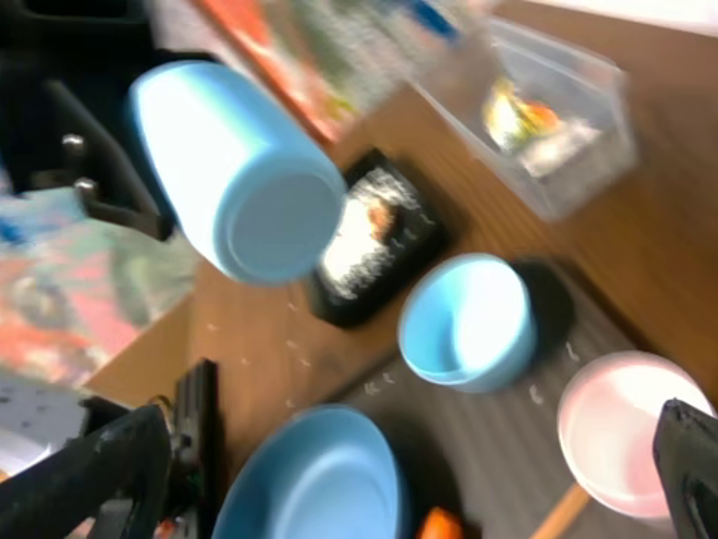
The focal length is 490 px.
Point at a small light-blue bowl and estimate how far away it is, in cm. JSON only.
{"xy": [467, 324], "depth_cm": 46.4}
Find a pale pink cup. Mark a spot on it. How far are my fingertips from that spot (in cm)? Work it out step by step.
Where the fingertips would meet: at (413, 445), depth ~ 9.5 cm
Pale pink cup: at (620, 390), depth ~ 27.8 cm
Ahead = object depth - fingertip depth = 27.8 - 9.5 = 18.3 cm
Right of the fingertips ~ 11.9 cm
Down from the fingertips ~ 3.6 cm
Straight-line distance = sqrt(ahead**2 + right**2 + down**2) = sqrt(18.3**2 + 11.9**2 + 3.6**2) = 22.1 cm
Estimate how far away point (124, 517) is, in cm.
7.8
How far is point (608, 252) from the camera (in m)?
0.429
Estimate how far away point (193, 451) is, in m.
0.556
